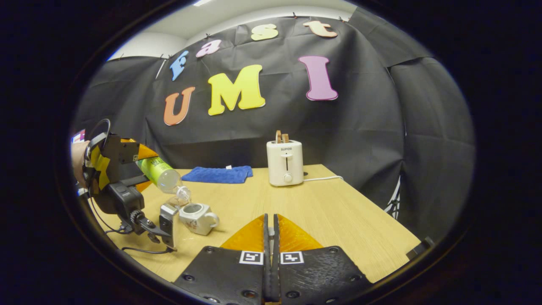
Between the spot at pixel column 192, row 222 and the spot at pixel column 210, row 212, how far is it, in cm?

4.5 centimeters

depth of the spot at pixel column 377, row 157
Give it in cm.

58.2 centimeters

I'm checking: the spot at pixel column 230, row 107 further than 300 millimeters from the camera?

yes

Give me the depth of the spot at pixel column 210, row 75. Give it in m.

0.711 meters

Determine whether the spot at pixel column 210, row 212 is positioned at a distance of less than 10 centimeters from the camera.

no

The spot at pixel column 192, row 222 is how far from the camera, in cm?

21.0 centimeters

